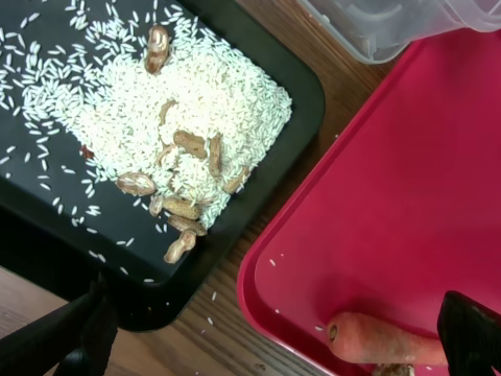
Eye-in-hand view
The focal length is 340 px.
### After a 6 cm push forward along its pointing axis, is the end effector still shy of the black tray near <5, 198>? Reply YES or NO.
YES

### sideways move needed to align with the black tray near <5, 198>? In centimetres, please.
left: 16.6

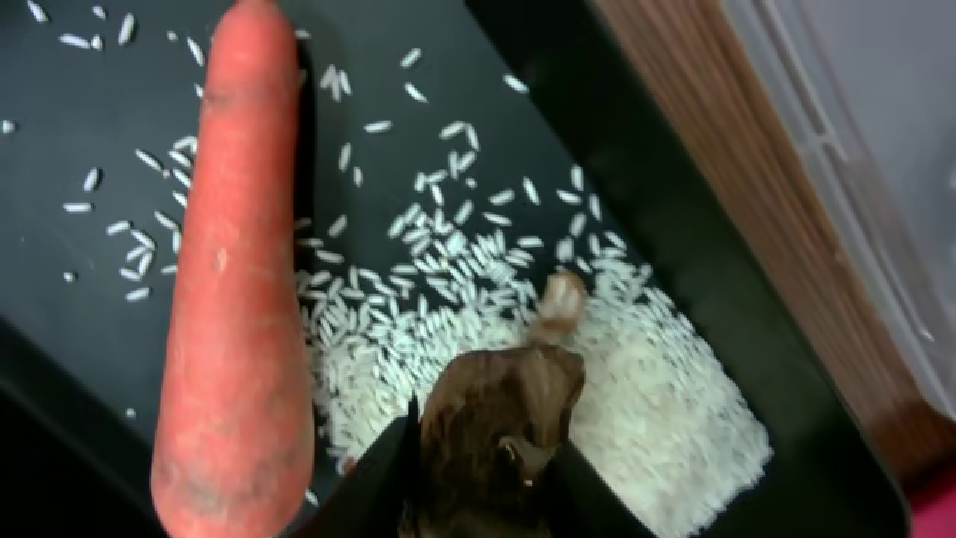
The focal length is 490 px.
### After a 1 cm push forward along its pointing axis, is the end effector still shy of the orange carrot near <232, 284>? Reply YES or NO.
YES

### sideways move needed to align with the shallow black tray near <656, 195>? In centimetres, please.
right: 4.3

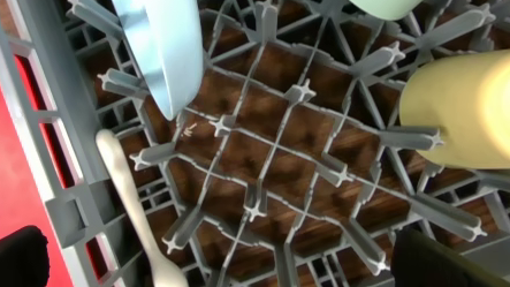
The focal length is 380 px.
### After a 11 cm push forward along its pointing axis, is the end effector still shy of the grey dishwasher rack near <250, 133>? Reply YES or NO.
YES

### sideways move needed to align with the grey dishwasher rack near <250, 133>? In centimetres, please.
right: 2.3

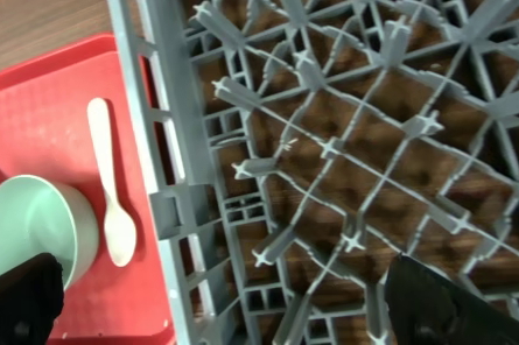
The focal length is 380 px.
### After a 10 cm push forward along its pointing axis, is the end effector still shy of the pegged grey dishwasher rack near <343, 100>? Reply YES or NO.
YES

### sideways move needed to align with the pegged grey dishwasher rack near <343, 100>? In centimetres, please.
right: 9.2

